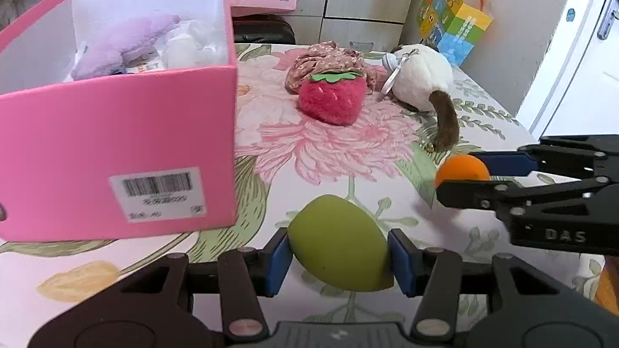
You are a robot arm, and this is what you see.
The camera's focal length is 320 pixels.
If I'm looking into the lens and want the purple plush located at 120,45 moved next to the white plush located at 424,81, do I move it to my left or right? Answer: left
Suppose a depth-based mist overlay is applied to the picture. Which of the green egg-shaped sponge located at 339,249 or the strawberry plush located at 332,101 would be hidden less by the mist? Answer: the green egg-shaped sponge
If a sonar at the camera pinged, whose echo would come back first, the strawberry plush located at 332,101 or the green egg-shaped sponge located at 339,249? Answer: the green egg-shaped sponge
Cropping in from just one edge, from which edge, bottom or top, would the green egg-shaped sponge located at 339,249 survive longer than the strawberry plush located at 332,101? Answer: top
